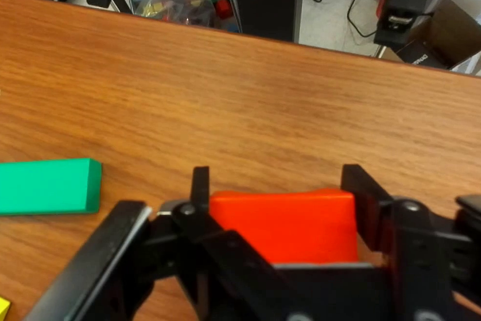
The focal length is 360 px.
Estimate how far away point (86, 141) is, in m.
0.22
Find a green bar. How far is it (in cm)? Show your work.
Pixel: (47, 186)
Opposite edges: (20, 162), (21, 214)
Size in the image = √((21 − 20)² + (214 − 162)²) = 52 px
True size ≈ 3.0 cm
Distance = focal length × true size / size in the image = 360 × 3.0 / 52 = 20.8 cm
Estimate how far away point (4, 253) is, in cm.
20.6
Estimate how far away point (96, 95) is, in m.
0.23
